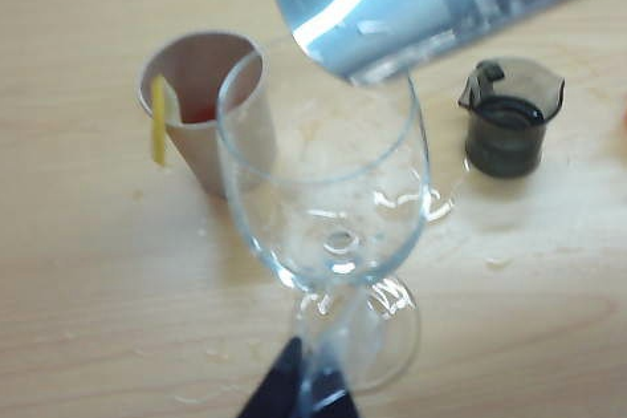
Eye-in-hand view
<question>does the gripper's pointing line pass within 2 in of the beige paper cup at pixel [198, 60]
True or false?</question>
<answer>False.</answer>
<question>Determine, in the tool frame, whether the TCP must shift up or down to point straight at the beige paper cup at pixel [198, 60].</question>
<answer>Down.</answer>
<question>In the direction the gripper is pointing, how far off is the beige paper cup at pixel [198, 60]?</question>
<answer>About 284 mm.</answer>
